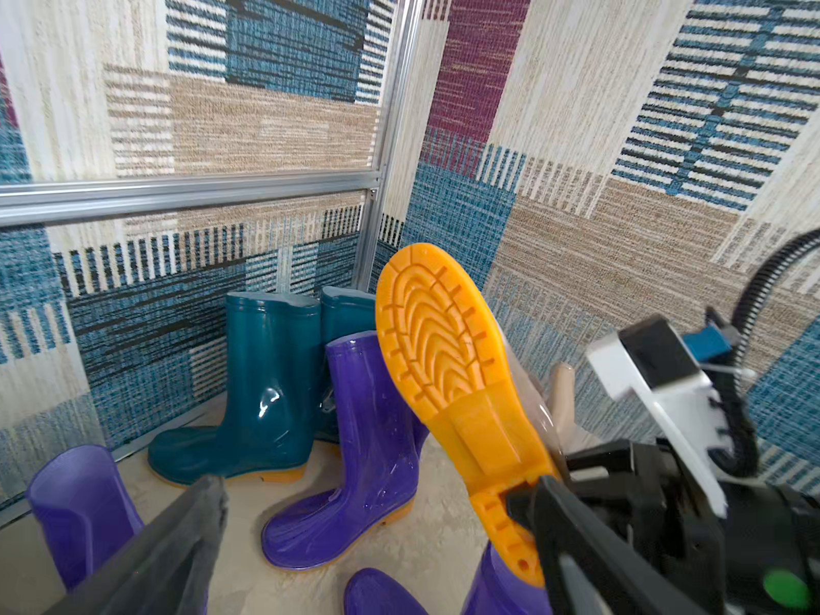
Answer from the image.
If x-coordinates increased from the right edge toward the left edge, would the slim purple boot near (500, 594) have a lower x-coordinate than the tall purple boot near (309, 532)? yes
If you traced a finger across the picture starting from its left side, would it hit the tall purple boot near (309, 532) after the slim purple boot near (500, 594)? no
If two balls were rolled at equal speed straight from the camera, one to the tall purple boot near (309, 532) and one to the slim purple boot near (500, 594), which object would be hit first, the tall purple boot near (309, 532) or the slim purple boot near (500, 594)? the slim purple boot
